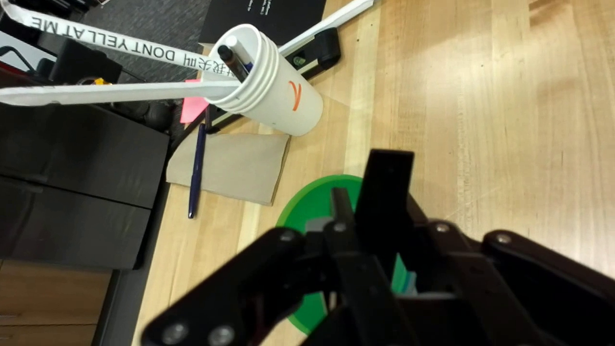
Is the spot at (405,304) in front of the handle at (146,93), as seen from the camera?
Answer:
yes
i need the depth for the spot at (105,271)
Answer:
approx. 2.55 m
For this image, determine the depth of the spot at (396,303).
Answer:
approx. 0.08 m
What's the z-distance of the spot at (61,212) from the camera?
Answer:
approx. 2.14 m
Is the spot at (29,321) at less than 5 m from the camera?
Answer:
yes
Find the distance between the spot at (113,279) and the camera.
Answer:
approx. 2.66 m
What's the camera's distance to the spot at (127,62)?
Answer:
approx. 4.02 m
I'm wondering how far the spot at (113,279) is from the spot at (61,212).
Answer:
approx. 0.76 m
